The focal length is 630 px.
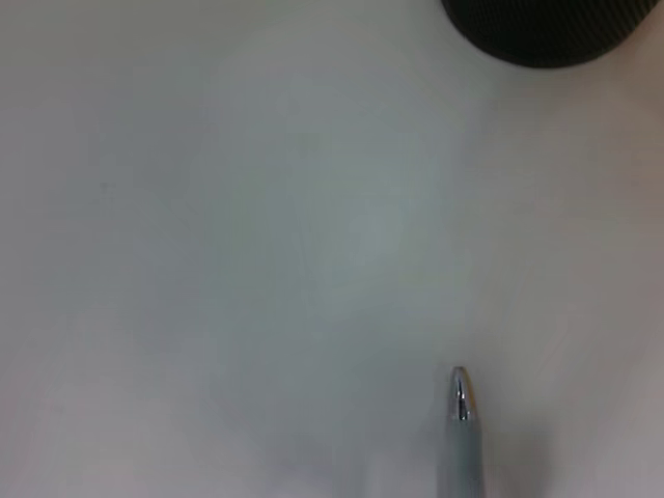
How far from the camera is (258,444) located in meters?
0.211

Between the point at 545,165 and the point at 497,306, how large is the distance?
52 millimetres

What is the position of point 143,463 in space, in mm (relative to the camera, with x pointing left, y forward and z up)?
(65, 213, -71)

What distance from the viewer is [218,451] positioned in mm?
211

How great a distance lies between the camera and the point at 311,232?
0.220 meters

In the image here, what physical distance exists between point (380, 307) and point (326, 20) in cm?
10.7

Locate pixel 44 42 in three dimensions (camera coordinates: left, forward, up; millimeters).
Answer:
(110, 236, 78)

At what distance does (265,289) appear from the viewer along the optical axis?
219 millimetres

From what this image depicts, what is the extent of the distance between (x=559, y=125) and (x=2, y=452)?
22.3cm

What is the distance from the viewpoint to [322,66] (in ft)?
0.751

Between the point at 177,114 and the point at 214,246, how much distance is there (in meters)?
0.051

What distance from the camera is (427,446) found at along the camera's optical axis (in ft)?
0.681

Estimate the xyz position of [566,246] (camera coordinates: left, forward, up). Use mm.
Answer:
(-77, 214, 1)

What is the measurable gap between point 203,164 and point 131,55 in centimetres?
5.0

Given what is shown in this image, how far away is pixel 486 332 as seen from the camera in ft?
0.695

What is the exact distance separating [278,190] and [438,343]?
0.077 m

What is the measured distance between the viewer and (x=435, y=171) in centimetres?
22.1

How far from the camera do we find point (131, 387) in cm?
21.7
